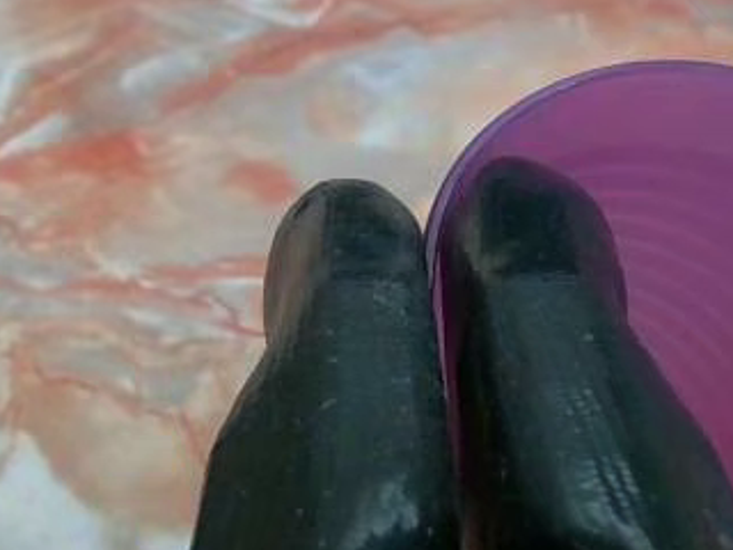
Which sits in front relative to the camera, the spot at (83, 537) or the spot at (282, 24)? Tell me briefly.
The spot at (83, 537).

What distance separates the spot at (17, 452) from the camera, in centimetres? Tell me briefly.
About 23.4 cm from the camera.

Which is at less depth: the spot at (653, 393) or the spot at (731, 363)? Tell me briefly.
Closer: the spot at (653, 393)

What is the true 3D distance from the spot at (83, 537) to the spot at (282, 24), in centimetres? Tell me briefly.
Just about 23.4 cm.

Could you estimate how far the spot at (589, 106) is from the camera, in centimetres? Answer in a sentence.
I'd estimate 11.9 cm.

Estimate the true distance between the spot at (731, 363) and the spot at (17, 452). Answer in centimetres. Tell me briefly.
17.2 cm

